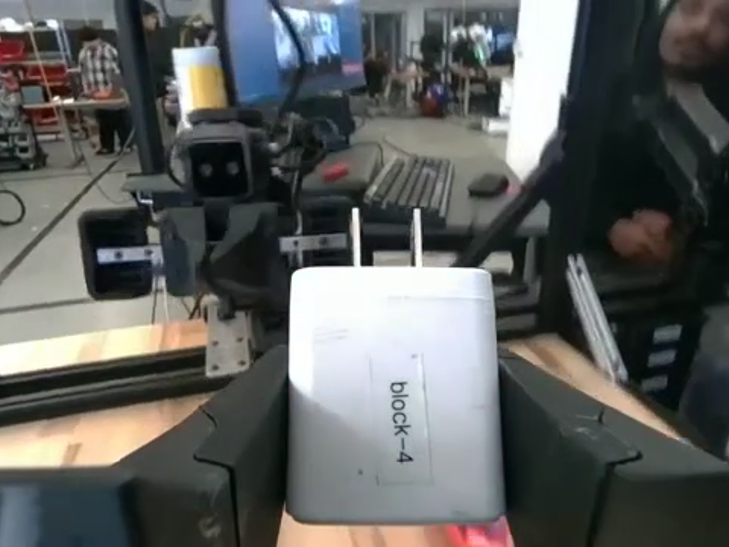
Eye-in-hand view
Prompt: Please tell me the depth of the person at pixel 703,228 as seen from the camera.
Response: 66.3 cm

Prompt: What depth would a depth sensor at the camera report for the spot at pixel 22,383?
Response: 53.4 cm

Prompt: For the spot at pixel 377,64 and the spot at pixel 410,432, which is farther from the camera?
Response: the spot at pixel 377,64

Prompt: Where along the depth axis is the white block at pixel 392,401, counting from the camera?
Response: 8.5 cm

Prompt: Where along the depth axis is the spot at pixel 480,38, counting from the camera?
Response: 447.7 cm

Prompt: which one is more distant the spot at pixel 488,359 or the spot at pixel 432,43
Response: the spot at pixel 432,43

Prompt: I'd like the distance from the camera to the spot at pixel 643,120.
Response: 77.7 cm

